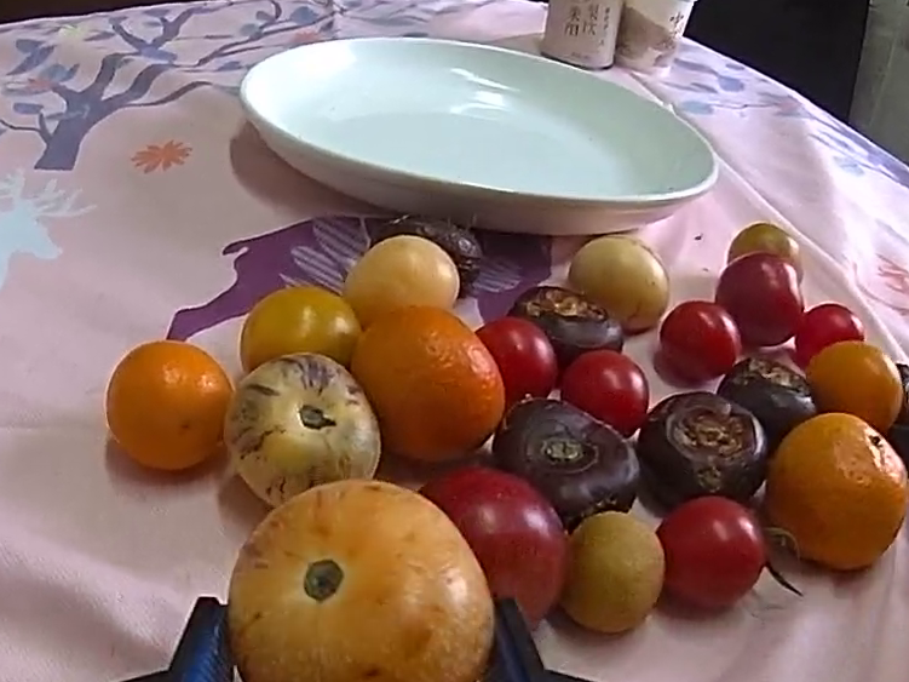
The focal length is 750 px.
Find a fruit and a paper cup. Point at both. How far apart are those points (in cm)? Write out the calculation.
Fruit: pixel (361, 602), depth ≈ 10.5 cm
Paper cup: pixel (656, 12), depth ≈ 53.8 cm
Gap in the image plane ≈ 47.4 cm
Depth gap = 53.8 − 10.5 = 43.3 cm
Distance = √(gap in the image plane² + depth gap²) = √(47.4² + 43.3²) = 64.2 cm
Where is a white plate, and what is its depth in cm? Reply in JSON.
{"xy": [469, 132], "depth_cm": 40.4}
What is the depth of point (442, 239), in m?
0.27
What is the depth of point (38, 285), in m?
0.28
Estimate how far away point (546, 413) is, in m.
0.21
